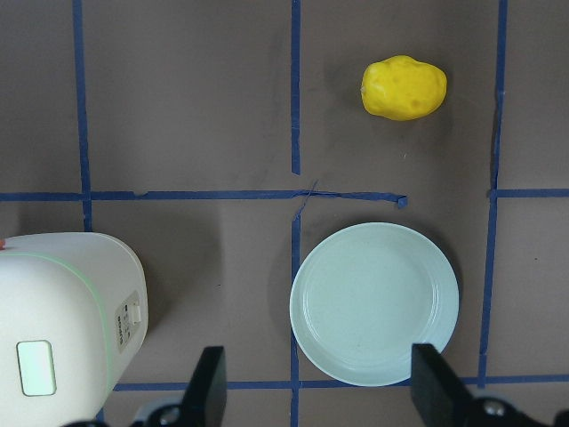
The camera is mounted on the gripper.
How far away does the cooker @ (79, 303) sit from the point where this was shot (centimetres)?
32.9 centimetres

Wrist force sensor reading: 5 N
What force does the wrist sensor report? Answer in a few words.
5 N

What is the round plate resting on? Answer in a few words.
A surface marked with blue tape

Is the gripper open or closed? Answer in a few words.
It is open

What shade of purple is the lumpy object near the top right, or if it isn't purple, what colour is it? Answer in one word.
Yellow

Give me the range from the camera to the point at (172, 67). [centimetres]
47.2 centimetres

Please estimate how far the cooker @ (79, 303) lies from the point at (84, 157). [centimetres]
21.8 centimetres

camera to the point at (84, 157) distance pls
[centimetres]
48.2 centimetres

